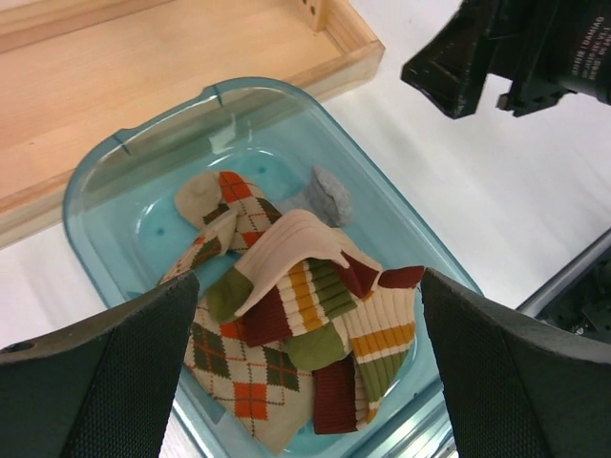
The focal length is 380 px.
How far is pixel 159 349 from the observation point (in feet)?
0.36

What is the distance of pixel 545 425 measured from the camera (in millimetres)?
69

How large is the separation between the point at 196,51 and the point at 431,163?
0.32m

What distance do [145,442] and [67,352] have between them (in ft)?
0.15

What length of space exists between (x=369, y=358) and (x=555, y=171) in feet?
1.19

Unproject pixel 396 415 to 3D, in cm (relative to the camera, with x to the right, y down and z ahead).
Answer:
(8.2, 17.8, 35.7)

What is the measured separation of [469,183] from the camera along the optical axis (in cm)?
46.0

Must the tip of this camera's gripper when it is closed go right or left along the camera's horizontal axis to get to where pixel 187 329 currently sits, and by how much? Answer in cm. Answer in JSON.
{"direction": "left", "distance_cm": 4.2}

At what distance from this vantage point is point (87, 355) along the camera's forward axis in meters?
0.07

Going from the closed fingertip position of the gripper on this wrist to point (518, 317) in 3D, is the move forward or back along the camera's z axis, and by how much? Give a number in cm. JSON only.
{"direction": "back", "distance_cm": 4.9}

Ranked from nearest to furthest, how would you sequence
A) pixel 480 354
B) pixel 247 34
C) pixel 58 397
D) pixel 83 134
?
pixel 58 397 < pixel 480 354 < pixel 83 134 < pixel 247 34

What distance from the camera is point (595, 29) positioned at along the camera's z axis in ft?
0.65

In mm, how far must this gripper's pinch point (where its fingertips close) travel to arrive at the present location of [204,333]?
196

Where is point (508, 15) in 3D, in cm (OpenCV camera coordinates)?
(11.2, -12.2, 21.0)

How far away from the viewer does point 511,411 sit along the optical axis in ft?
0.26

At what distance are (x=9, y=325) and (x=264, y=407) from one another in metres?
0.24

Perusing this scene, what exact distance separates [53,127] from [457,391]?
46.2cm

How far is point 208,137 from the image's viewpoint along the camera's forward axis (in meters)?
0.39

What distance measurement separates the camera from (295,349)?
0.32m

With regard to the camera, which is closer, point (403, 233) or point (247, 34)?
point (403, 233)

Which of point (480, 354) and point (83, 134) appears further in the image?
point (83, 134)

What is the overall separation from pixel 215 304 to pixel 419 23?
491mm

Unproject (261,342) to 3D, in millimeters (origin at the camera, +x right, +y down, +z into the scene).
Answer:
(-42, 95, 316)

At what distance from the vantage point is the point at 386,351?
0.34 metres

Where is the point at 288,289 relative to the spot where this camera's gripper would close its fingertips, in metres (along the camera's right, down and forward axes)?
(-0.017, 0.032, 0.171)

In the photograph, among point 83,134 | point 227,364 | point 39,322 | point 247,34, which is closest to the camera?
point 227,364

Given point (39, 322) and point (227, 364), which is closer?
point (227, 364)
